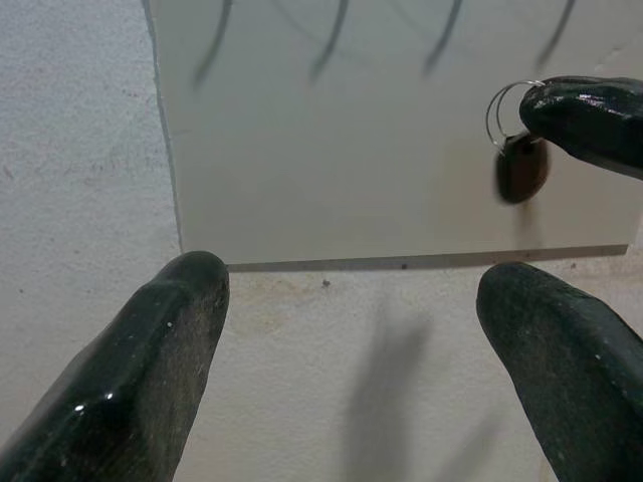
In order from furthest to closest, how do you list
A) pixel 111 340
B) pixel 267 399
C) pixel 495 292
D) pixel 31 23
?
pixel 267 399 → pixel 31 23 → pixel 495 292 → pixel 111 340

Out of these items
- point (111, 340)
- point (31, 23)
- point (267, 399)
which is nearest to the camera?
point (111, 340)

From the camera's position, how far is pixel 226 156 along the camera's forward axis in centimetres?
24.0

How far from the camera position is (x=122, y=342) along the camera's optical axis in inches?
2.46

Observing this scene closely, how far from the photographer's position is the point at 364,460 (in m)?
0.319

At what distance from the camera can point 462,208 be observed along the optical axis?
0.255 meters

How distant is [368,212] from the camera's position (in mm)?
254

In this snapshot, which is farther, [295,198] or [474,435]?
[474,435]

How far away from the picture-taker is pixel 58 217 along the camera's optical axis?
0.249 metres

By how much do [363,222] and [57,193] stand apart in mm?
186

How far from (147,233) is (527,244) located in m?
0.244

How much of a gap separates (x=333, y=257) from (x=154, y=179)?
119 millimetres

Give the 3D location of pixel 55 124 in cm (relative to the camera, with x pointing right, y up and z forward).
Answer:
(-15.3, 6.6, 23.1)

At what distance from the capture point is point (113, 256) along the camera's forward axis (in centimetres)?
25.8

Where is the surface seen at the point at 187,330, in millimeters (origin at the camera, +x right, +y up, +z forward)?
(-25, -16, 74)

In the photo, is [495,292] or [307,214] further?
[307,214]

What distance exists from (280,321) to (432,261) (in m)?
0.109

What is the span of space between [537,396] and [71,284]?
0.276 metres

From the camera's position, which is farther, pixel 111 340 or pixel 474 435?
pixel 474 435

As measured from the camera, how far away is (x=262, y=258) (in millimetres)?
262

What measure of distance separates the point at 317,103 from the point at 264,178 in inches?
2.09

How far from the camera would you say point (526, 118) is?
170 mm

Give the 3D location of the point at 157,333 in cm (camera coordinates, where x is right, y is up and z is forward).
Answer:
(-2.7, -1.5, 6.5)
